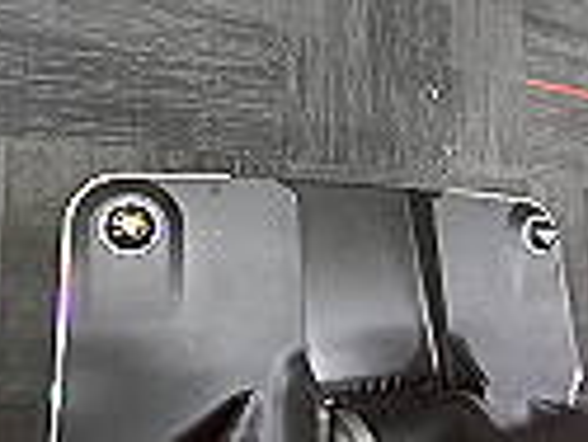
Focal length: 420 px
How far away from the viewer does the surface at (519, 237) sit?

59.1 cm.

Hey, which is nearer the camera, the surface at (228, 284) or the surface at (265, 77)?

That's the surface at (228, 284).

Tell me if the surface at (87, 242) is beyond 83 cm from the camera. Answer yes or no.

No

